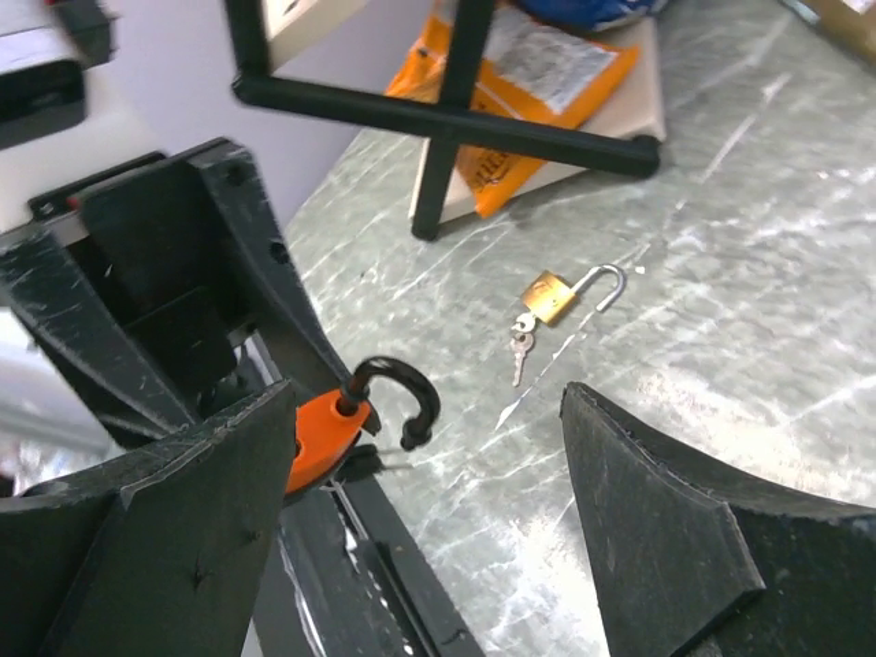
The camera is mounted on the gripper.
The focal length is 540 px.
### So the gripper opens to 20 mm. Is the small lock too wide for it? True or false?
True

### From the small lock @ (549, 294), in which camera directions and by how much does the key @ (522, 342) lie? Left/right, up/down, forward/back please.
Left: 20 mm / down: 36 mm / forward: 7 mm

